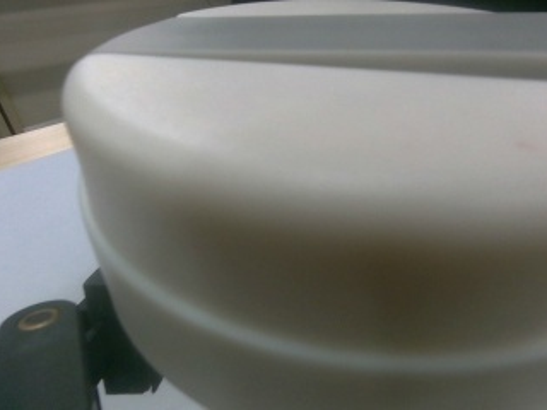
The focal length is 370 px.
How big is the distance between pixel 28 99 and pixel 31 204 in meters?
1.249

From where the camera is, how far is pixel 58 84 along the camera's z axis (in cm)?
129.4

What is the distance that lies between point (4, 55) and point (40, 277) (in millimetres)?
1283

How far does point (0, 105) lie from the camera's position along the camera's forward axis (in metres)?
1.207

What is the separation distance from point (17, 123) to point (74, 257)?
1316 mm

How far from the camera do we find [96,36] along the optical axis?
1298 millimetres

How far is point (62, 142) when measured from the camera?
1.140 ft

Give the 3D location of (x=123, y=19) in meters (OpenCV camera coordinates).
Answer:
(-0.518, -0.647, 1.325)

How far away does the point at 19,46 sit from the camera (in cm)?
117.4

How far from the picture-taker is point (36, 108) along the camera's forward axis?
4.205ft

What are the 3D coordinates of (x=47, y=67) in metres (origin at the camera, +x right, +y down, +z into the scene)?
(-0.729, -0.446, 1.247)

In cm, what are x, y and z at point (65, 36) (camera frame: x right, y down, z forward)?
(-66.7, -54.4, 123.8)

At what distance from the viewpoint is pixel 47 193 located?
24.6cm

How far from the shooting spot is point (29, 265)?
0.197 m

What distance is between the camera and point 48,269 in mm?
195
